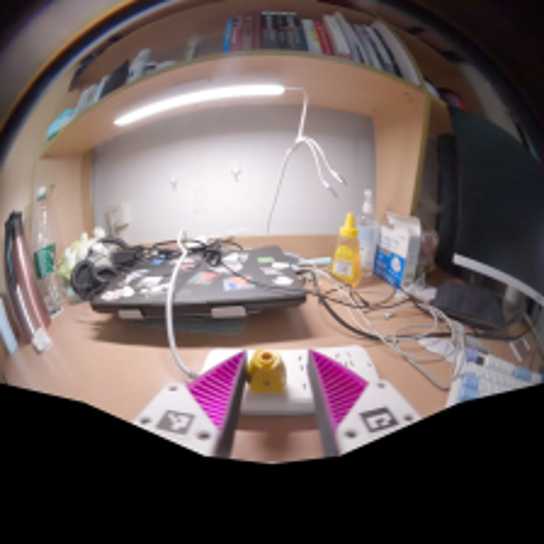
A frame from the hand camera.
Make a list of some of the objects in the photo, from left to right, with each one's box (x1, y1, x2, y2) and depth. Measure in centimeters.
black laptop with stickers: [90, 245, 306, 321], 32.1 cm
white cable: [165, 231, 199, 379], 19.8 cm
white power strip: [204, 345, 379, 415], 16.4 cm
yellow plastic object: [248, 350, 287, 393], 14.7 cm
yellow glue bottle: [330, 214, 362, 287], 41.4 cm
clear pump bottle: [357, 189, 379, 277], 44.4 cm
blue and white box: [374, 211, 420, 287], 40.4 cm

